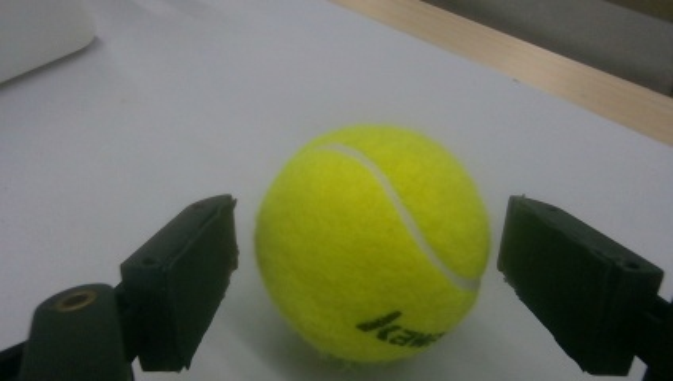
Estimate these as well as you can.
Prompt: Can I get the width of the tennis ball at (x=372, y=230)? No need to be exact. Write numbers in words.
Response: Five centimetres

Prompt: camera to the tennis ball at (x=372, y=230) distance pls
No need to be exact. Write numbers in words.
Response: Seven centimetres

